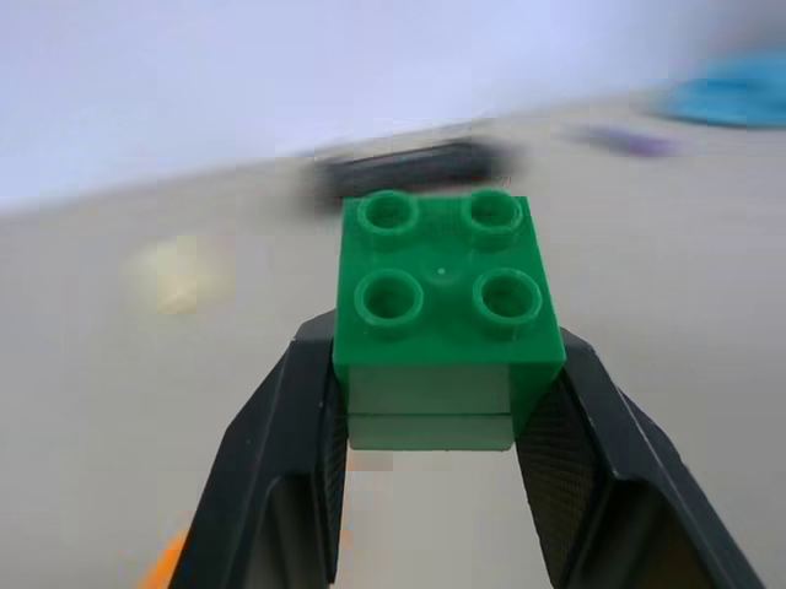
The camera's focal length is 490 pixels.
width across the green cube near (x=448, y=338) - 3 centimeters.
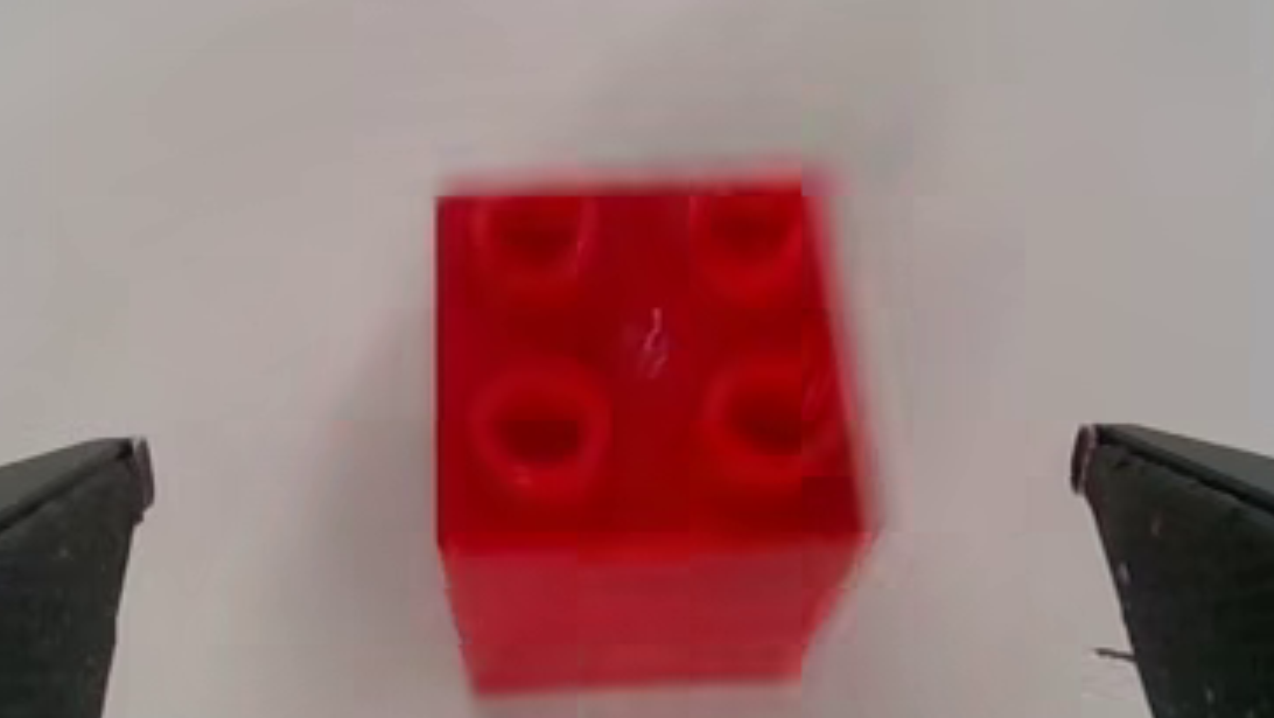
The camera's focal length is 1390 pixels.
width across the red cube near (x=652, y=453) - 3 centimeters.
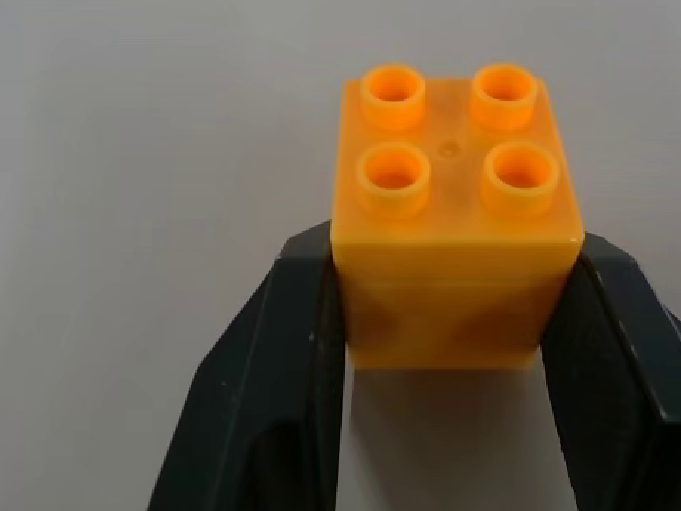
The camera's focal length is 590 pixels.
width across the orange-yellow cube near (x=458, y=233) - 3 centimeters.
